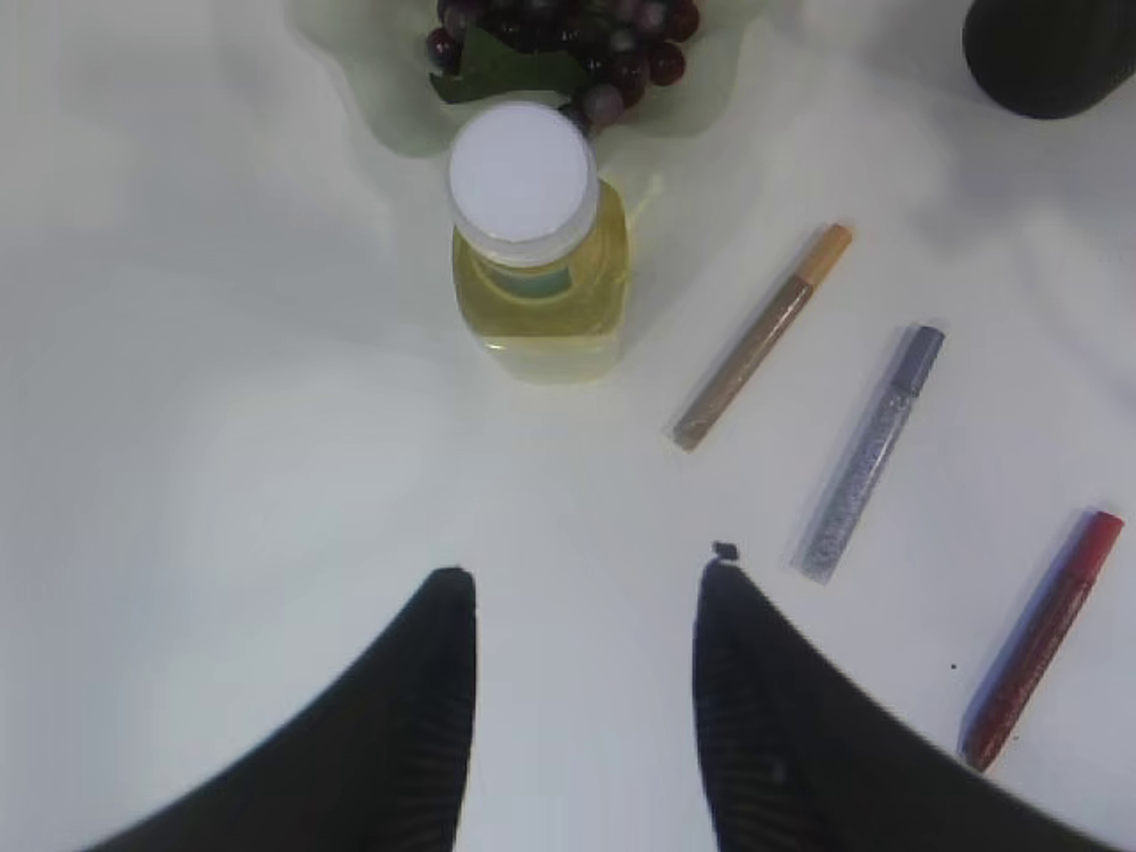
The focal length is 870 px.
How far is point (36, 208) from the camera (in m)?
0.443
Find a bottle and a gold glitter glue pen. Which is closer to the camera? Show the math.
Bottle: pixel (542, 258), depth ≈ 23.7 cm
Gold glitter glue pen: pixel (794, 293), depth ≈ 41.7 cm
Depths: 23.7 < 41.7
Closer: bottle
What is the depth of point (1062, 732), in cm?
39.9
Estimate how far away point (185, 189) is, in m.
0.441
